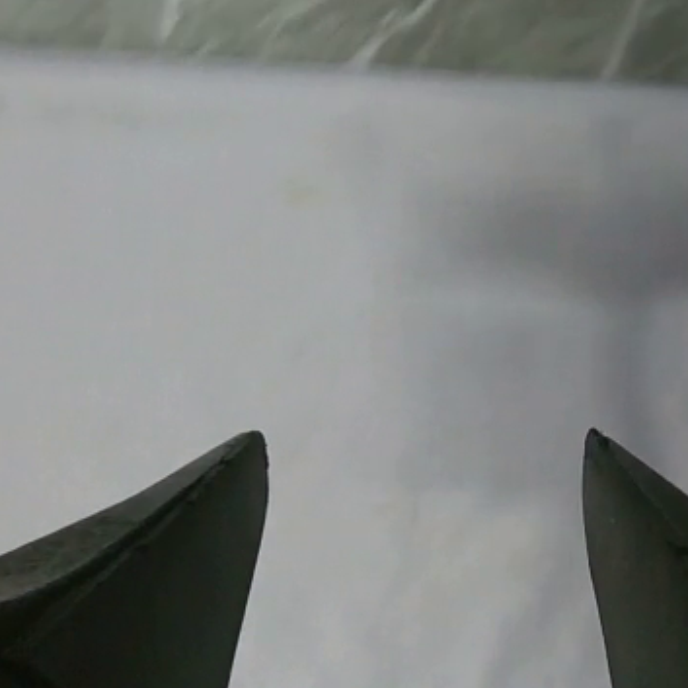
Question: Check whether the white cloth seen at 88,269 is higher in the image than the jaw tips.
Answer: Yes.

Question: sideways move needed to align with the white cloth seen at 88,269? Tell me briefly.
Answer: Looks like 9.8 cm to the left.

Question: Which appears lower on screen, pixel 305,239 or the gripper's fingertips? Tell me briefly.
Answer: The gripper's fingertips are lower in the camera image.

